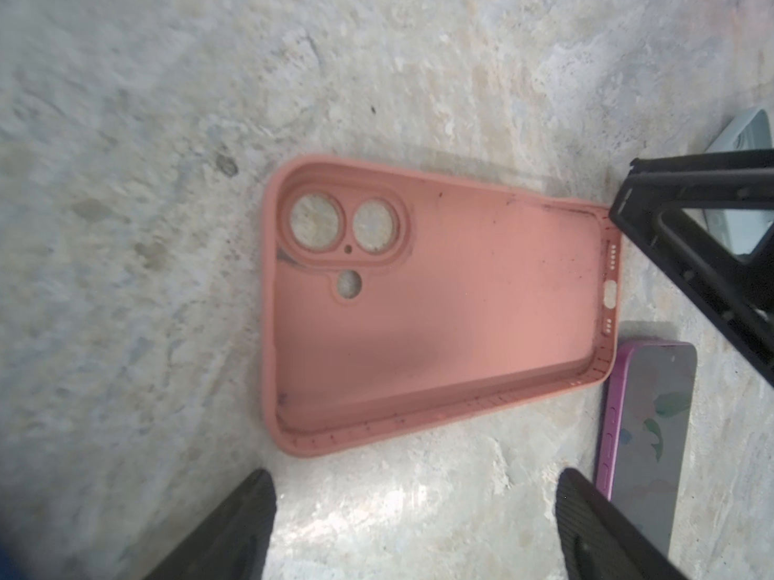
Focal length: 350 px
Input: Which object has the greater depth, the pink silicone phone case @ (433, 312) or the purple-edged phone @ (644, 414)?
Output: the purple-edged phone
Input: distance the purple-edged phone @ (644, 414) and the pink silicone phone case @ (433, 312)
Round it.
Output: 0.14 m
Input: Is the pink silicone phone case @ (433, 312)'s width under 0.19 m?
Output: yes
